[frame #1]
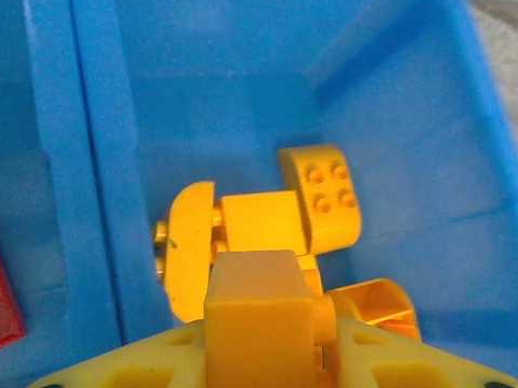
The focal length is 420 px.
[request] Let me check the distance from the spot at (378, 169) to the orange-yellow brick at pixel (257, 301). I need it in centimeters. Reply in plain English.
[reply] Around 16.4 centimeters, point to point.
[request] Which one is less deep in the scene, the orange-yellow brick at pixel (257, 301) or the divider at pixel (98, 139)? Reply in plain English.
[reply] The orange-yellow brick, it seems.
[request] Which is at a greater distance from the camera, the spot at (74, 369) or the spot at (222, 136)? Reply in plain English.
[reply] The spot at (222, 136) is farther.
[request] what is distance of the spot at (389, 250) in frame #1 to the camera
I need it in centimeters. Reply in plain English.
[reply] I'd say 22.3 centimeters.
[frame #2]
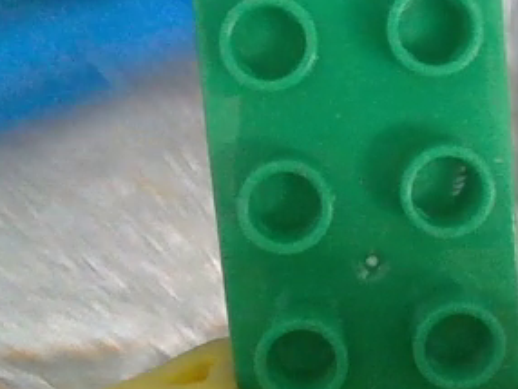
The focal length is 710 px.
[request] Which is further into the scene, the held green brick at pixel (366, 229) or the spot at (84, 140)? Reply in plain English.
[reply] Looks like the spot at (84, 140).
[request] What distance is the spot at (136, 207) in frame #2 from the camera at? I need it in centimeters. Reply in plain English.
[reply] Around 24.1 centimeters.
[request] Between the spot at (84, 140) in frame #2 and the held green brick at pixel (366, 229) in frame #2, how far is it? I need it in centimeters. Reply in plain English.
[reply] Approximately 18.3 centimeters.
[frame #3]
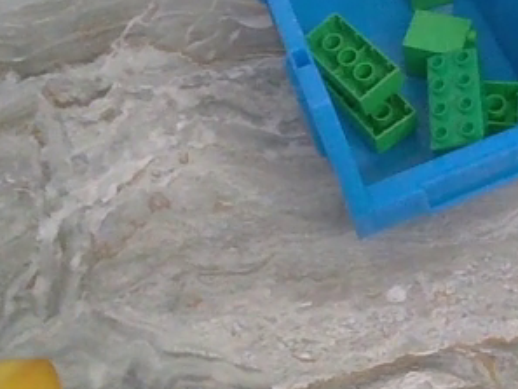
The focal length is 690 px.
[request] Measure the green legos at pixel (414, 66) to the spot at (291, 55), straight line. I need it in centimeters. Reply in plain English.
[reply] Around 12.6 centimeters.
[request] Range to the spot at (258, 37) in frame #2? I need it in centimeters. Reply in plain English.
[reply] Around 7.3 centimeters.
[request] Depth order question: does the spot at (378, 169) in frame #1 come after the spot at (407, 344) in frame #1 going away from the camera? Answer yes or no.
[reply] yes
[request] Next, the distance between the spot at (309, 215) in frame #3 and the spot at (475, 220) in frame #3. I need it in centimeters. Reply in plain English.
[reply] Close to 10.2 centimeters.
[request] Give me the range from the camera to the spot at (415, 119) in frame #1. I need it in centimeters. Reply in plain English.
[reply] I'd estimate 19.3 centimeters.
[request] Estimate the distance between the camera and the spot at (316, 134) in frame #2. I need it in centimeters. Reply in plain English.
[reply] 7.3 centimeters.
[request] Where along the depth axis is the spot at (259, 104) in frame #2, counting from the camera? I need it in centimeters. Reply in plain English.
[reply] Somewhere near 7.3 centimeters.
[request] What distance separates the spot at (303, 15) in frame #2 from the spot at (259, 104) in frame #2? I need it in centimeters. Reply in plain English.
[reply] It's about 1.0 centimeters.
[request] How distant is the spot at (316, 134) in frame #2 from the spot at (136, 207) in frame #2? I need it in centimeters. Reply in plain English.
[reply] Close to 17.4 centimeters.
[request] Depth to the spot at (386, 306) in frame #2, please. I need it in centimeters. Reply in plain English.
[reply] Somewhere near 7.5 centimeters.
